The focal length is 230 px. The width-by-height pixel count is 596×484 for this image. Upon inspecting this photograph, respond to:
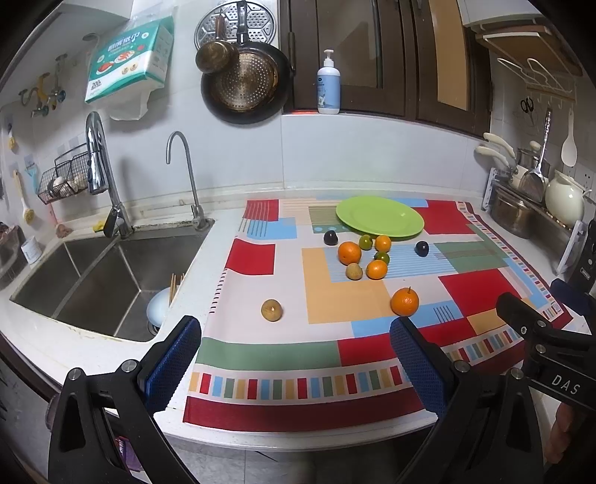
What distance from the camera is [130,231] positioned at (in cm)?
56.0

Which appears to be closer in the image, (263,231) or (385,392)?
(385,392)

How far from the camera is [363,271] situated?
1.229 ft

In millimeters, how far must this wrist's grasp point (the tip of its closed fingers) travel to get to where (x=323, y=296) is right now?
205

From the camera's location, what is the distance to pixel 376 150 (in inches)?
21.80

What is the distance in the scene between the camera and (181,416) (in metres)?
0.175

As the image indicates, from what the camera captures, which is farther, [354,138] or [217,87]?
[354,138]

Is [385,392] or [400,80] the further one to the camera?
[400,80]

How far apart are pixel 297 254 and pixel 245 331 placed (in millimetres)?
188

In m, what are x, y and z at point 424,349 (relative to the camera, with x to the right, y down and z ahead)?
(0.051, 0.038, 0.074)

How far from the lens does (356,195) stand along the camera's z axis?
2.004 feet

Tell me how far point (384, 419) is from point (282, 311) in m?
0.194

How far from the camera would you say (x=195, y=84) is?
0.428 meters

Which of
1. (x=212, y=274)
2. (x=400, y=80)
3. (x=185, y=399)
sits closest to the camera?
(x=185, y=399)

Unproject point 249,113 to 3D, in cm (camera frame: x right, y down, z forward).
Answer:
(-11.0, -33.2, 46.5)

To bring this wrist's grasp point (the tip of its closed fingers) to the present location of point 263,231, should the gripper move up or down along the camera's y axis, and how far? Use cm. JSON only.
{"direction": "up", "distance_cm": 8.0}

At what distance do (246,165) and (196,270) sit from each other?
325 mm

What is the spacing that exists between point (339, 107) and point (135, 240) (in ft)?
2.202

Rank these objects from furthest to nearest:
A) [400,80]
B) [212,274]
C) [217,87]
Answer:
[400,80], [217,87], [212,274]

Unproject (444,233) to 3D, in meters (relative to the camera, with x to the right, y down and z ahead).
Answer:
(0.370, -0.048, 0.479)

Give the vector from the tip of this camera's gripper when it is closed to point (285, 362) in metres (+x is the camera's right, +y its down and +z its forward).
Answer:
(-0.011, 0.091, 0.110)

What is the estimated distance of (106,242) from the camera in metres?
0.523

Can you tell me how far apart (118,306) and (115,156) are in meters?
0.465

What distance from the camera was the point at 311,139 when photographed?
537 mm

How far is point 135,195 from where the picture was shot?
1.935 ft

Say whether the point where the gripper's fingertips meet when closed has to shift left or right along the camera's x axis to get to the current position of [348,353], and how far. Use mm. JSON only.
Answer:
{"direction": "right", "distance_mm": 63}

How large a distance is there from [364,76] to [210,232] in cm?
61.3
